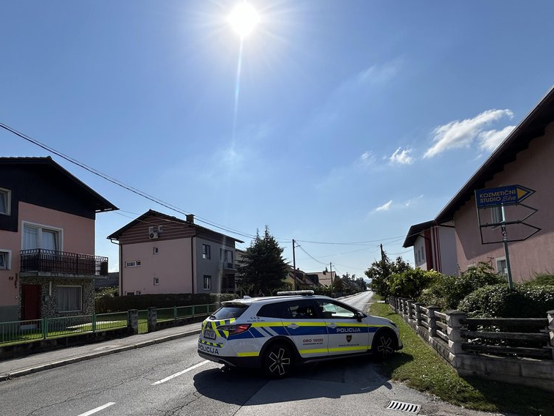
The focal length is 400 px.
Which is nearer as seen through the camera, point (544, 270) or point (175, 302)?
point (544, 270)

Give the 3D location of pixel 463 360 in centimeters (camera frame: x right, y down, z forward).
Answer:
(312, 256, 680)

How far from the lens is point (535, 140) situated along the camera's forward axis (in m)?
10.4

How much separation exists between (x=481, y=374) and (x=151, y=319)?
14.9m

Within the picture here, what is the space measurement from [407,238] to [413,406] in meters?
30.5

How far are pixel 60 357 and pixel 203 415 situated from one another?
816cm

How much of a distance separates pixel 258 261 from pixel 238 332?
1355 inches

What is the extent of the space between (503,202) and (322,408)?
5660mm

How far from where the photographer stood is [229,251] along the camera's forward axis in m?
44.0

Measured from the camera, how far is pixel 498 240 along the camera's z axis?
13.7 metres

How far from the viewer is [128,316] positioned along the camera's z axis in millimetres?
17049

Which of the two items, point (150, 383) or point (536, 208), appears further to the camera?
point (536, 208)

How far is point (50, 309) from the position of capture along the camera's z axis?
2106 cm

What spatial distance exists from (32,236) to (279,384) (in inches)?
738

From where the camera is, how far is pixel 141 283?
1473 inches

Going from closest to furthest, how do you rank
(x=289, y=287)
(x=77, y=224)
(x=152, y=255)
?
(x=77, y=224)
(x=152, y=255)
(x=289, y=287)

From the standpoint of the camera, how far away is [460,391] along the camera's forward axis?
20.0ft

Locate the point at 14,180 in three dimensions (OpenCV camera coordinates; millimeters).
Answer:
(-12891, -1342, 19627)

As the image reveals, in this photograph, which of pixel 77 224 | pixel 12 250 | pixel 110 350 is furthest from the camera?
pixel 77 224

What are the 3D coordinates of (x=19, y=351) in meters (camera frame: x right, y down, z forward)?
(-7.98, 4.43, 12.39)

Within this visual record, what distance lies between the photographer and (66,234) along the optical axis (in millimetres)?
23058

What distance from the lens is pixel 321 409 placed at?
577 centimetres
